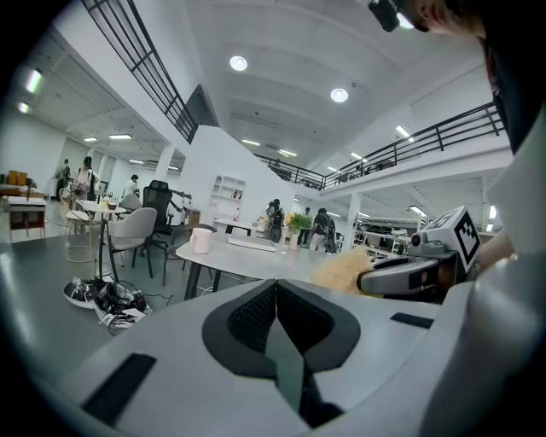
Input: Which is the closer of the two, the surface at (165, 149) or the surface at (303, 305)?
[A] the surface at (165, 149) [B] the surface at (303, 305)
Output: [B] the surface at (303, 305)
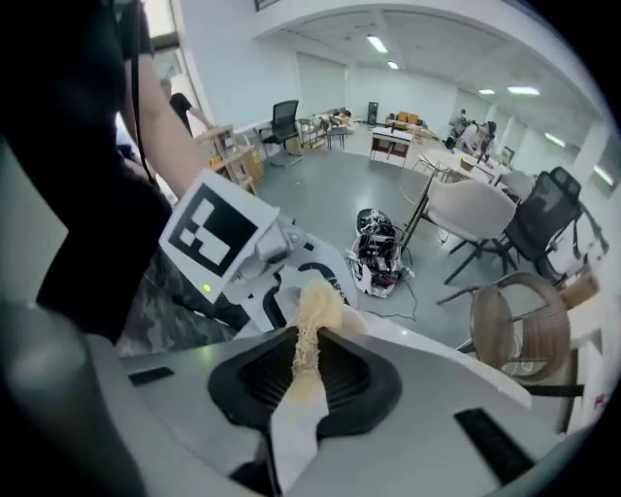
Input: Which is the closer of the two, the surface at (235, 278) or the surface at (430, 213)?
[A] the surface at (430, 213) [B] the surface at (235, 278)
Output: [B] the surface at (235, 278)
